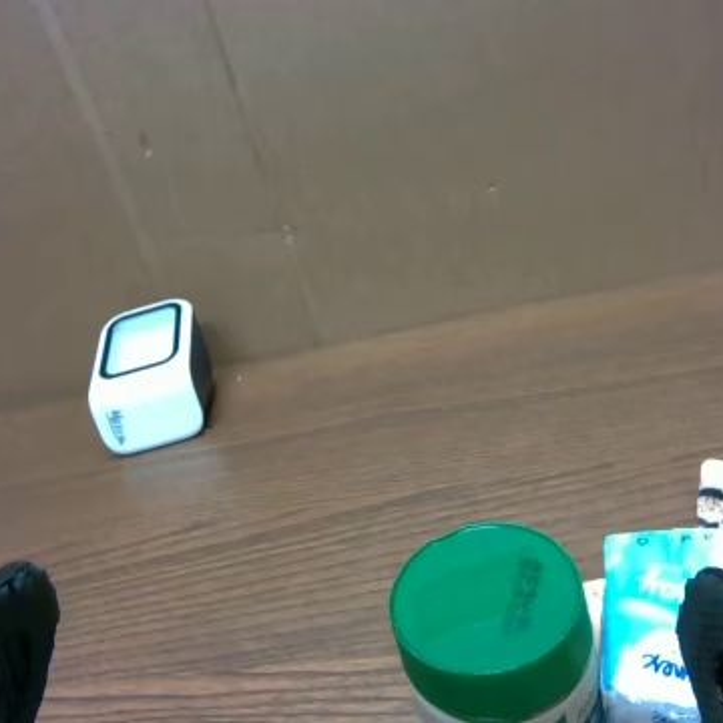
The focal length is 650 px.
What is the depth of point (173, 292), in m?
0.66
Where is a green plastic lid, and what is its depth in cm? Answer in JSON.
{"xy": [491, 623], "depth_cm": 20.7}
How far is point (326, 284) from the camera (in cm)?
63.4
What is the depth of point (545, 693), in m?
0.20
